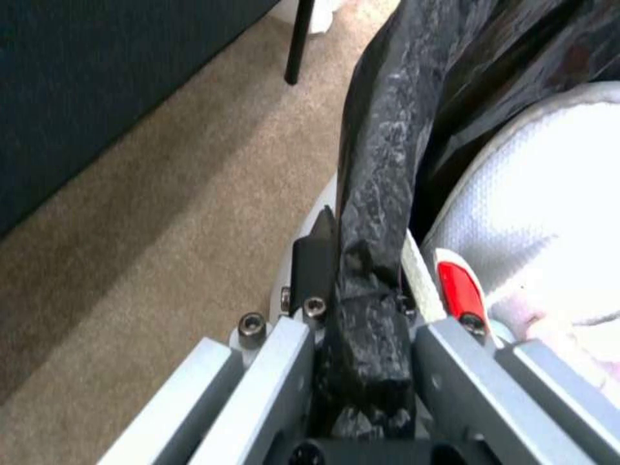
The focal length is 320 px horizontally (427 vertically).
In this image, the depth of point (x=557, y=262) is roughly 18.0 cm.
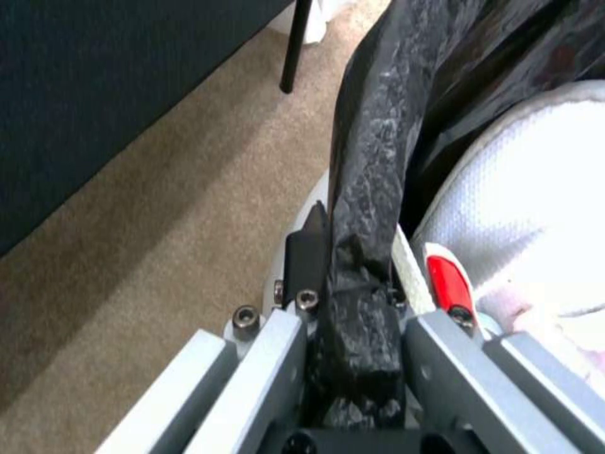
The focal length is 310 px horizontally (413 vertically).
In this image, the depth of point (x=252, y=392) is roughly 6.6 cm.
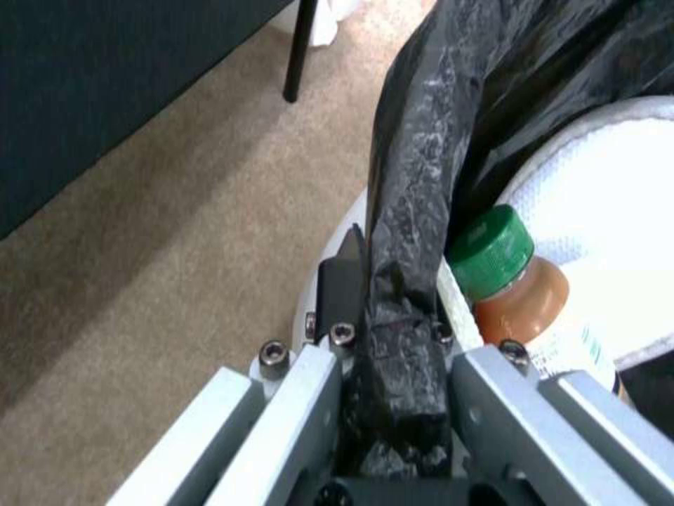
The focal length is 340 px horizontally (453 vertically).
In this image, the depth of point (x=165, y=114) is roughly 48.4 cm.
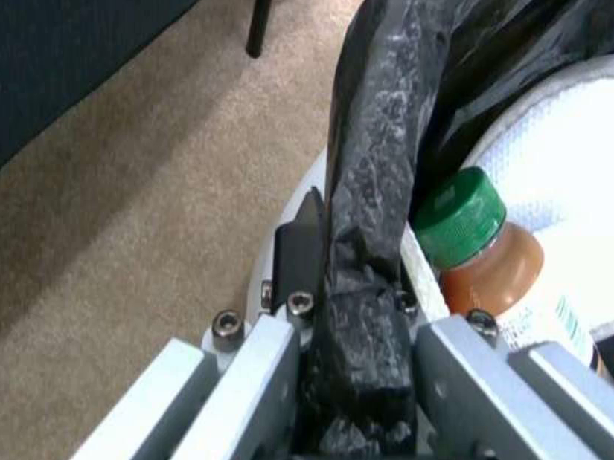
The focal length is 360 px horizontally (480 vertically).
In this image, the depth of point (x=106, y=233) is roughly 40.2 cm.
